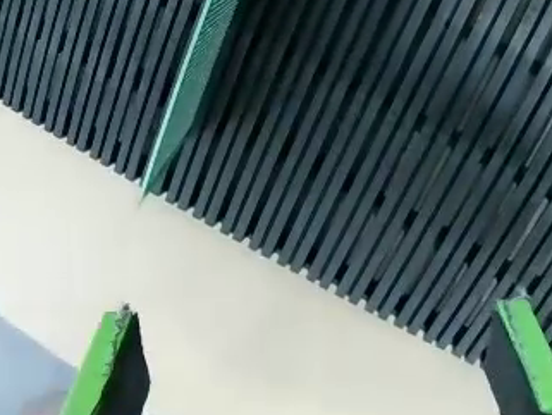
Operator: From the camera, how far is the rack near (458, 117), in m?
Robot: 0.248 metres
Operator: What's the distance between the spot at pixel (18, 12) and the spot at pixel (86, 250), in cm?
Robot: 14.1 centimetres
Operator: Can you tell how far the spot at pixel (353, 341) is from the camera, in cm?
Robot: 30.9 centimetres
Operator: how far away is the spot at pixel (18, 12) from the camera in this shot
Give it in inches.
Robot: 11.8 inches
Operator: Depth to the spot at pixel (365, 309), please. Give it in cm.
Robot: 29.6 centimetres
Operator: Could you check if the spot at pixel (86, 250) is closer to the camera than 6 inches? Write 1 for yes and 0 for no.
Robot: 0
